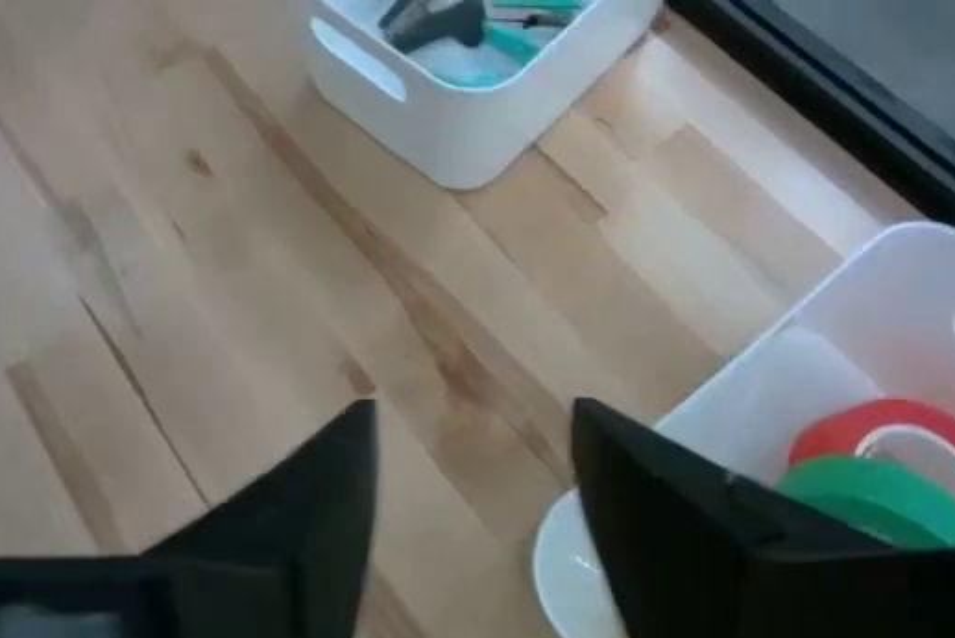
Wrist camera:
- measured fingertip distance to the red-orange roll at (889, 439): 18 cm.
- the green roll at (889, 498) left/right from fingers: 12 cm right.
- the green roll at (889, 498) range from camera: 18 cm.
- Hand cam up/down from the gripper axis for the green roll at (889, 498): Down.
